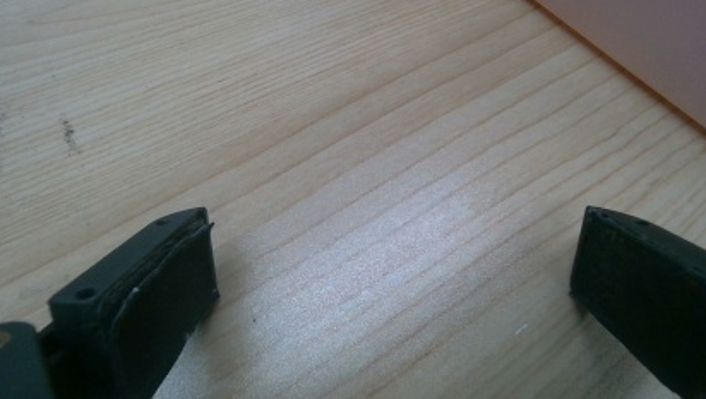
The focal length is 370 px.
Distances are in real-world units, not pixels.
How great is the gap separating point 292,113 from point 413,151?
0.141ft

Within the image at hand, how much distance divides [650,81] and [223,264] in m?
0.152

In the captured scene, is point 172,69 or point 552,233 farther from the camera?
point 172,69

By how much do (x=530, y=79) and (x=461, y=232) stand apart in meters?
0.067

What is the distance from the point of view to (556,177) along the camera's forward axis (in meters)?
0.115

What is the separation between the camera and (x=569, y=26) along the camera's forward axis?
0.145 metres

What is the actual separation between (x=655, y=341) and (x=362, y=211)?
71 millimetres

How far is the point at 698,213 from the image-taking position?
0.362ft

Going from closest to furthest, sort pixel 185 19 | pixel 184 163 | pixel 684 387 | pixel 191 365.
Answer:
pixel 684 387
pixel 191 365
pixel 184 163
pixel 185 19

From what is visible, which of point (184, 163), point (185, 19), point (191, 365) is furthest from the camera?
point (185, 19)

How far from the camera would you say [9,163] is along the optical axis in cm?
11.7

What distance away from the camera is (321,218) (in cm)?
10.9

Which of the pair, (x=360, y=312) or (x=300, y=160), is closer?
(x=360, y=312)

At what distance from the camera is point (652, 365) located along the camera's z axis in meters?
0.069

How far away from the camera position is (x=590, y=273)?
0.082 meters

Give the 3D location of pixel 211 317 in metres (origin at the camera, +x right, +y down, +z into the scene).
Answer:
(-0.037, 0.031, 0.097)

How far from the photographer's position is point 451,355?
93 millimetres

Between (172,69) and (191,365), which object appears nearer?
(191,365)

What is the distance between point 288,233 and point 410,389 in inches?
2.03

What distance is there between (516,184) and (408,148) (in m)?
0.035

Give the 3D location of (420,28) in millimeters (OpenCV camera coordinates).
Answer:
(26, -67, 144)

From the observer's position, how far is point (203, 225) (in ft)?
0.262

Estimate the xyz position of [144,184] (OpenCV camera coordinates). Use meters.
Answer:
(-0.064, -0.005, 0.114)
